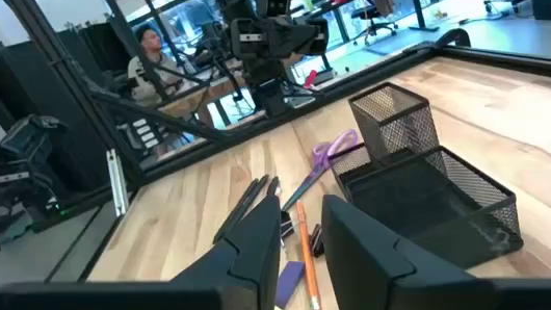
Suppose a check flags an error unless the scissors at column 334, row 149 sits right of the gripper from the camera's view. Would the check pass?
yes
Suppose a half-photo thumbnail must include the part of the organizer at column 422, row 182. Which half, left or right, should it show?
right
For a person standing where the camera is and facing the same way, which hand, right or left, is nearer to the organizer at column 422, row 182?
right
